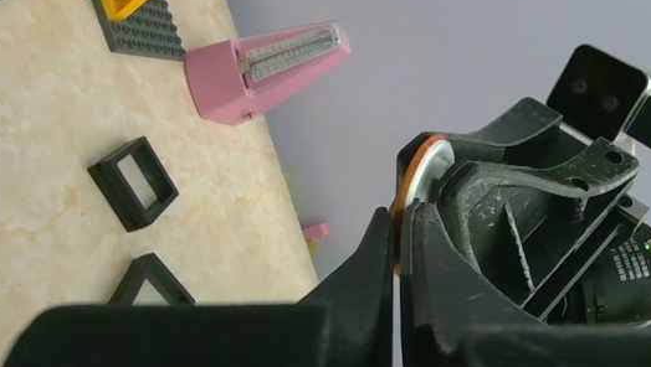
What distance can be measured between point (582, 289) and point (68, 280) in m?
0.38

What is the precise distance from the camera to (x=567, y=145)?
23.5 centimetres

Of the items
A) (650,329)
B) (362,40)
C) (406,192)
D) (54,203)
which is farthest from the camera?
(362,40)

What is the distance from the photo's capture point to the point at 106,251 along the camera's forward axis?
0.49 m

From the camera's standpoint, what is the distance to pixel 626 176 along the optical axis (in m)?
0.21

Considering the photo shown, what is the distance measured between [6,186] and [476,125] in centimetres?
63.5

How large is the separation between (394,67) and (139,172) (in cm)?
47.2

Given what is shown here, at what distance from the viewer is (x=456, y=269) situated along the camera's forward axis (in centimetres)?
9.7

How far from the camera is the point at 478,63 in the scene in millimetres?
834

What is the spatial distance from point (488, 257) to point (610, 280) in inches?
4.84

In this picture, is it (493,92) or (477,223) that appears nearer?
(477,223)

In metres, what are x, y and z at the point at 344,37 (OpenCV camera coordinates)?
(0.026, -0.190, 0.693)

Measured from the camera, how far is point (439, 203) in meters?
0.15

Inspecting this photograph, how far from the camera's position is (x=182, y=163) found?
2.094 ft

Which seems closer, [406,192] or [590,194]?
[406,192]

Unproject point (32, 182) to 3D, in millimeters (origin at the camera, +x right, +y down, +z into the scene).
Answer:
(-222, -2, 449)

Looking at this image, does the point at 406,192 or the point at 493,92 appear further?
the point at 493,92

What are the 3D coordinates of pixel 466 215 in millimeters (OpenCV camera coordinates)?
(43, 10, 159)

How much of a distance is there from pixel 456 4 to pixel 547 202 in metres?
0.72

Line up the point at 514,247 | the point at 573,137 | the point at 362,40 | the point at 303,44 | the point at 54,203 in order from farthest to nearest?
1. the point at 362,40
2. the point at 303,44
3. the point at 54,203
4. the point at 573,137
5. the point at 514,247

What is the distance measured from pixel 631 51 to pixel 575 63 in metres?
0.63

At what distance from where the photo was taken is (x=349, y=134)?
2.983 feet

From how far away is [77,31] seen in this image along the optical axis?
1.802 feet
